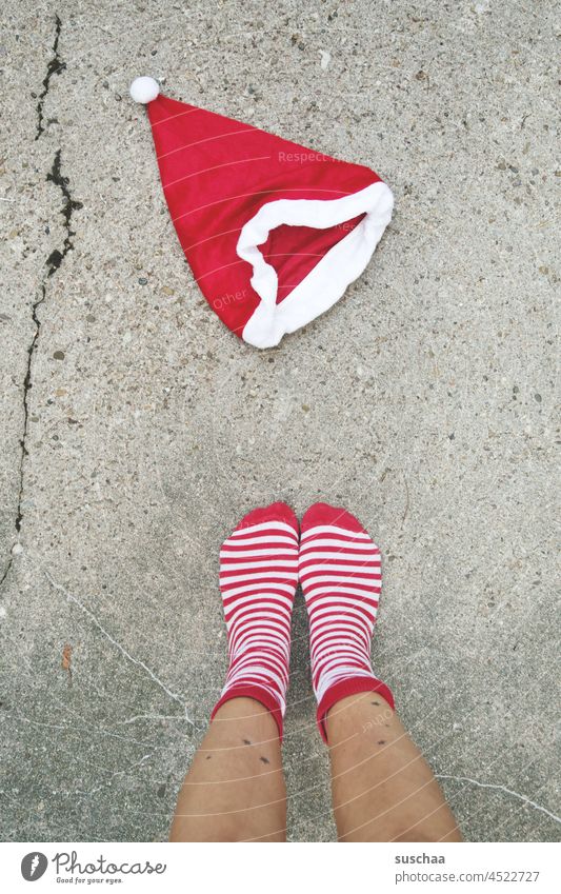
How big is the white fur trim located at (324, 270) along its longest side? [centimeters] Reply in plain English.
Best guess, 25.5 cm.
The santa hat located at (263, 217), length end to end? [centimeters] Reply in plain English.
Maybe 36.7 cm.
